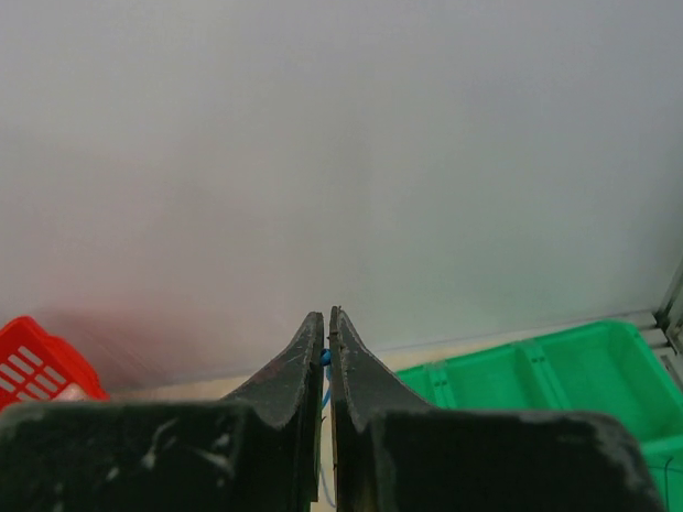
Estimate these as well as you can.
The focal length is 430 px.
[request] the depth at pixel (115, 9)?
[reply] Roughly 33.3 cm.
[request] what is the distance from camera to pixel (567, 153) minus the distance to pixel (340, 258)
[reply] Roughly -11.1 cm.
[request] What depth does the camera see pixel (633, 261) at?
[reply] Roughly 54.7 cm.
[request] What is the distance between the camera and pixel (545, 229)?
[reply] Roughly 50.4 cm.
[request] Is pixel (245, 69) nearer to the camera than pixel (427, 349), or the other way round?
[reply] Pixel (245, 69).
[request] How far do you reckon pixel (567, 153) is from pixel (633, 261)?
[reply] Roughly 21.9 cm.
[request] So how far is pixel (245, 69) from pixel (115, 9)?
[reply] Roughly 10.5 cm.
